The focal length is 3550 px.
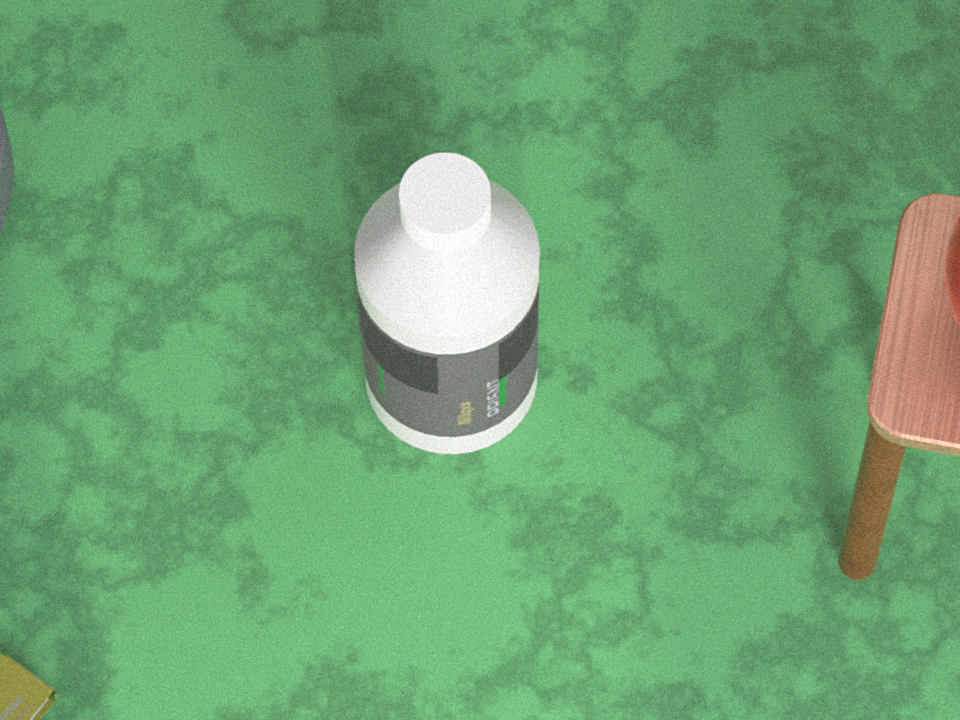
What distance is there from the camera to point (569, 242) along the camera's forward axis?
131.5 cm

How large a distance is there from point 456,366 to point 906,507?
7.00 inches

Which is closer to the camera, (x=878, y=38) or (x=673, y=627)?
(x=673, y=627)

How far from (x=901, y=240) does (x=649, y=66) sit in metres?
0.208

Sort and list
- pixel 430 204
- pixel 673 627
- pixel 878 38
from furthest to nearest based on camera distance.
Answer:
1. pixel 878 38
2. pixel 673 627
3. pixel 430 204

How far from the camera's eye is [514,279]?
1.190 meters

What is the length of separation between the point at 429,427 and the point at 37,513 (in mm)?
144

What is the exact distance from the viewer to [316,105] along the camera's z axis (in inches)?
52.77

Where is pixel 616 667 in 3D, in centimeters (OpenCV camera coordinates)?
(4.8, 10.8, 124.5)

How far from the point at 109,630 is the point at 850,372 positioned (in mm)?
283

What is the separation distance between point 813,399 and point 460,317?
165mm

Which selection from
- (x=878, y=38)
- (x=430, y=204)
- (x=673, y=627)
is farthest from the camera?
(x=878, y=38)

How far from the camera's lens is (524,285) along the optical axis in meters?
1.194

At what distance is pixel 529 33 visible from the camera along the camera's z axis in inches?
53.26

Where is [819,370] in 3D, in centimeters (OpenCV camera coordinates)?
(12.3, 0.4, 129.3)

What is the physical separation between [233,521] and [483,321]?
0.139 m

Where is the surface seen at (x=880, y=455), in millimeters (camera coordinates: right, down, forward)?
(131, 31, 1159)

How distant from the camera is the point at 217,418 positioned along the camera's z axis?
1286mm

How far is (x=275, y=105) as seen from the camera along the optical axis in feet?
4.398

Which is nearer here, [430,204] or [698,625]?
[430,204]

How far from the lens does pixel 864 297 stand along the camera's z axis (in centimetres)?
130.5

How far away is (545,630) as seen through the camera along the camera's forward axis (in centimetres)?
125.1
